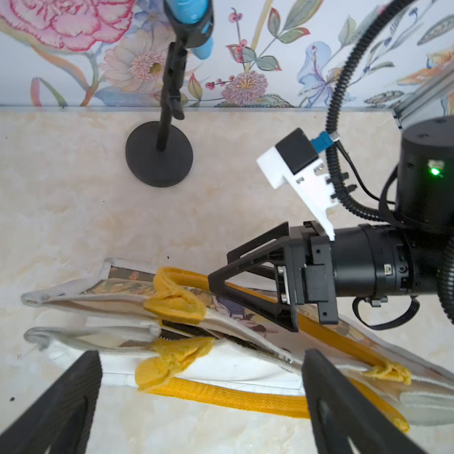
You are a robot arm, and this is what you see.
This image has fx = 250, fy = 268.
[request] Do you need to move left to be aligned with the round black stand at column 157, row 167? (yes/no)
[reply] yes
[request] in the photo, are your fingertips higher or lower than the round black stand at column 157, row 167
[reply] lower
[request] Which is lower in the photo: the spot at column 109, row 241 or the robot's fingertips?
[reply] the robot's fingertips
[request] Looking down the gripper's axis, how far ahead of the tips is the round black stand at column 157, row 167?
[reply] 337mm
